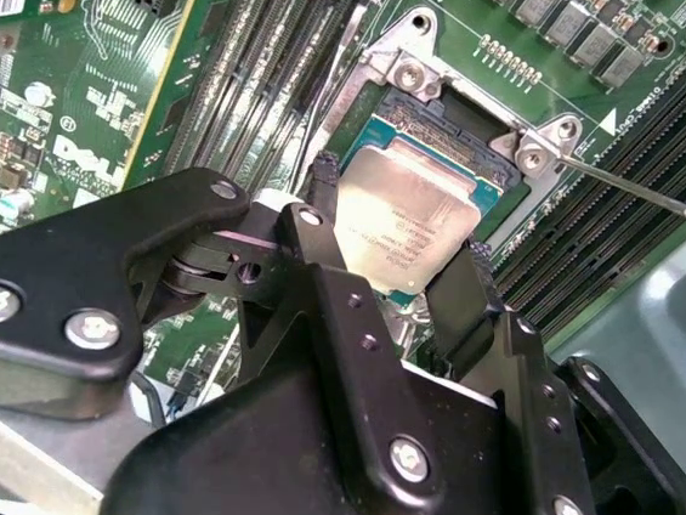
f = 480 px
For point (300, 219) versus point (40, 50), the deeper object is point (40, 50).
For point (18, 74) versus point (117, 228), the deeper object is point (18, 74).
For point (237, 92) versus point (97, 237), the deeper object is point (237, 92).
Looking through the camera, point (566, 460) is about 7.6 centimetres away.
The distance of point (40, 50) from point (300, 219) is about 11.1 centimetres.
The 3D distance between point (566, 460) and point (117, 228) comes to 8.2 centimetres.
